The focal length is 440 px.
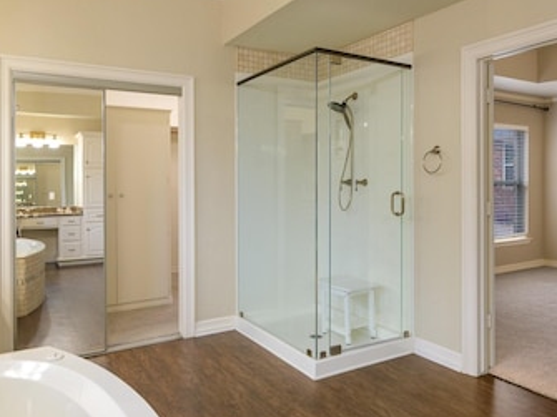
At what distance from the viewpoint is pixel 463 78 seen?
287 centimetres

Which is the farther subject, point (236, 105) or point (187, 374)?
point (236, 105)

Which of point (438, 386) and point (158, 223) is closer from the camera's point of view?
point (438, 386)

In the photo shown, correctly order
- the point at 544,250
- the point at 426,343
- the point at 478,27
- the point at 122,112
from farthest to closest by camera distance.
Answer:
the point at 544,250 → the point at 122,112 → the point at 426,343 → the point at 478,27

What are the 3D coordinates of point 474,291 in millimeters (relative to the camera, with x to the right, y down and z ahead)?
(1258, 523, 2890)

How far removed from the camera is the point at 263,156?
3771 millimetres

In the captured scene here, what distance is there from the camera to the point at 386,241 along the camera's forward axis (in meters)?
3.56

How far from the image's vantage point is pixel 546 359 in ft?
10.5

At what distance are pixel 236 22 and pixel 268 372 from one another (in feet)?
8.49

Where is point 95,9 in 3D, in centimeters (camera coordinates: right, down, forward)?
(-132, -145, 312)

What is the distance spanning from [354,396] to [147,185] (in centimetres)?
259

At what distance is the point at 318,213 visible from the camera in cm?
336

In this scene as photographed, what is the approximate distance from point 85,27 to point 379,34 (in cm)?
223

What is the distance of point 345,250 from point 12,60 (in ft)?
8.96

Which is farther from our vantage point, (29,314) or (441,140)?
(29,314)

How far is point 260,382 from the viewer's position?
2.89 metres

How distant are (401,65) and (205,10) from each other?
164 cm

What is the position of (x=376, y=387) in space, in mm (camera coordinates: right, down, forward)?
(606, 1098, 2825)

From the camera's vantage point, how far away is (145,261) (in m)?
4.24

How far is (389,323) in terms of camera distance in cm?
350

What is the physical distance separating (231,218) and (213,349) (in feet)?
3.45

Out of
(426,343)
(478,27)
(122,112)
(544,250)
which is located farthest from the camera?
(544,250)

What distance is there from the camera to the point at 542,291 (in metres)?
5.19
